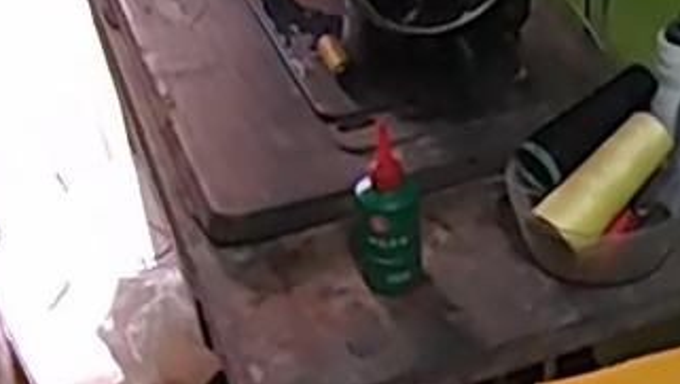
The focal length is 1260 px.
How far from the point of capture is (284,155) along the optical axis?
3.324 feet

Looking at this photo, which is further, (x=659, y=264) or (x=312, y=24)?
(x=312, y=24)

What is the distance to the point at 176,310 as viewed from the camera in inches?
72.96

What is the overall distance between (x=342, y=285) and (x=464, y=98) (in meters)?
0.20

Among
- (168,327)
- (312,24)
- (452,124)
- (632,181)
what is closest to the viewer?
(632,181)

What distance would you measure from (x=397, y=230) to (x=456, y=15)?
7.77 inches

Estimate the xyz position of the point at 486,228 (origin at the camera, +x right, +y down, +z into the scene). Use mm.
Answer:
(106, 26, 913)

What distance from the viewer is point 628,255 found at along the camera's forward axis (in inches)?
32.25

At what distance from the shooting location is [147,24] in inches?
45.87

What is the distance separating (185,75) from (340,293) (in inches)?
12.23

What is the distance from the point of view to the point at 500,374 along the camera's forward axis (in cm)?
81.3

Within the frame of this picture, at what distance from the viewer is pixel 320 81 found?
106.4 centimetres

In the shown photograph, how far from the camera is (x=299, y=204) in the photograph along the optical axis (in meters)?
0.93

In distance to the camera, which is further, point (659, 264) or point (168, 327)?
point (168, 327)

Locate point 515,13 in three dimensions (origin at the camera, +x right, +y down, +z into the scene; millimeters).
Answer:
(138, -139, 973)

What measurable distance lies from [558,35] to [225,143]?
0.32 metres

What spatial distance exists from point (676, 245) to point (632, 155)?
0.07 m

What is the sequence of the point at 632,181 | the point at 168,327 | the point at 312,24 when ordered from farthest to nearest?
the point at 168,327, the point at 312,24, the point at 632,181

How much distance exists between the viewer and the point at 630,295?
84.9 cm

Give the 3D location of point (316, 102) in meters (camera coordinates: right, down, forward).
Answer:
(-0.019, -0.072, 1.021)

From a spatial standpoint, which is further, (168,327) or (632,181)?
(168,327)

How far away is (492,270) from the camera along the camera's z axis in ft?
2.87

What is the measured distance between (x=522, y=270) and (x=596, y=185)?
80 millimetres
